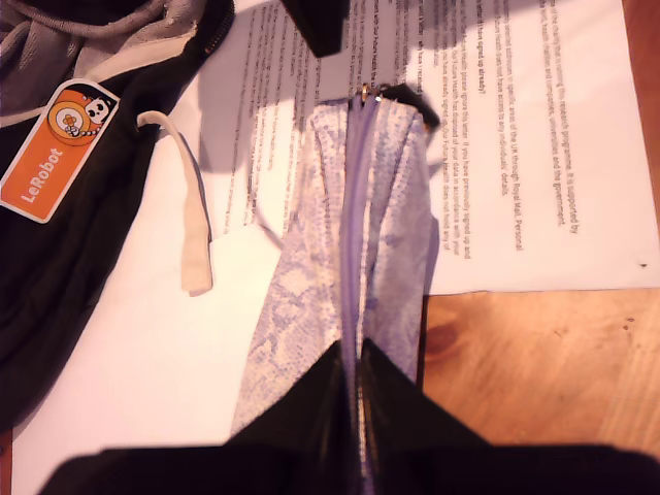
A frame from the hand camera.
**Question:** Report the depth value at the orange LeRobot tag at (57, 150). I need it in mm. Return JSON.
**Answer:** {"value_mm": 313}

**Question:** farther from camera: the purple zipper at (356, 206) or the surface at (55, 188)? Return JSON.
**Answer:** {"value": "surface at (55, 188)"}

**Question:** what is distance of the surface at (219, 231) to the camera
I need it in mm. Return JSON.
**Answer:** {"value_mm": 263}

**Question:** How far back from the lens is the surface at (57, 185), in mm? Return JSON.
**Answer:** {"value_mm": 316}

